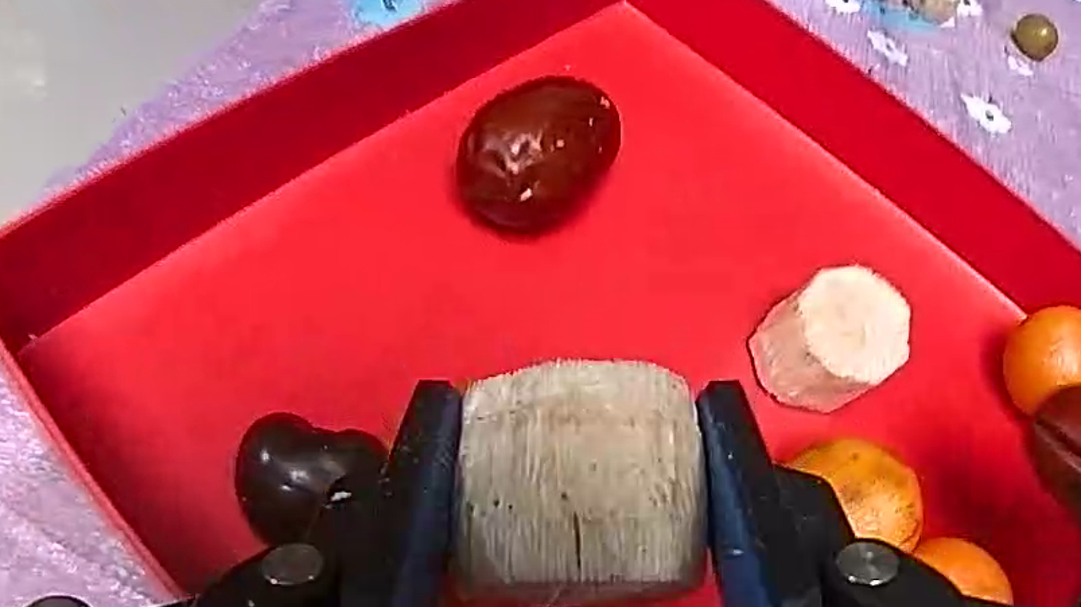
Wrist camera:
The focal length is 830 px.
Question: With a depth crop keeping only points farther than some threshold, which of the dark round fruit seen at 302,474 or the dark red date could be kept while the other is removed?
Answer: the dark red date

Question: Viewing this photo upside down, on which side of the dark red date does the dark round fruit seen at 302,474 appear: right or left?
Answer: right

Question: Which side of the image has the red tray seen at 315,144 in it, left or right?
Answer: left

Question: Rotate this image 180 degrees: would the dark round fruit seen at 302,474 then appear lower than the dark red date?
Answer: no

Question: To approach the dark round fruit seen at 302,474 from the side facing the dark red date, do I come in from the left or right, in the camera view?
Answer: right

